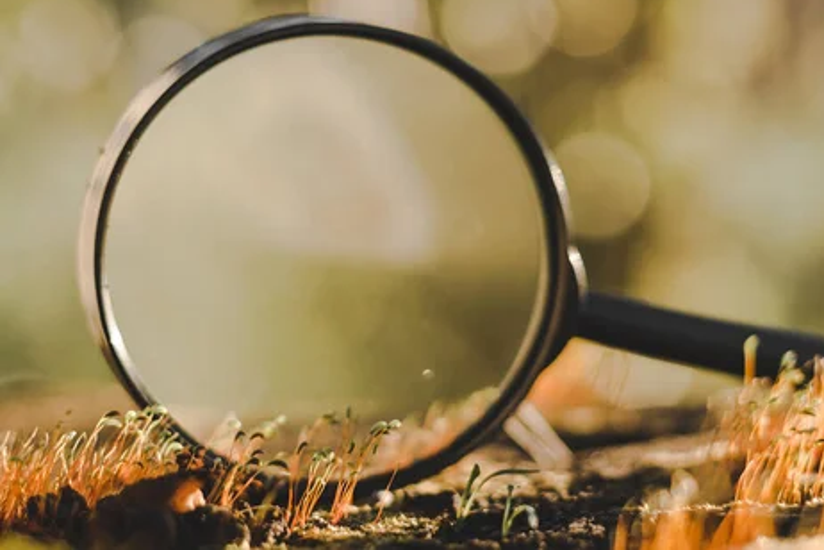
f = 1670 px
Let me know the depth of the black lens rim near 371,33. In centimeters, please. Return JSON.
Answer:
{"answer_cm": 27.3}
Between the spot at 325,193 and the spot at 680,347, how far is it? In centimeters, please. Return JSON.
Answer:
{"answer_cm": 7.8}
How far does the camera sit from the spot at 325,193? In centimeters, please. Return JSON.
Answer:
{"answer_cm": 32.4}
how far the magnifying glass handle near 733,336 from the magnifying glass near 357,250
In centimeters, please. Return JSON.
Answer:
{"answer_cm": 8.1}
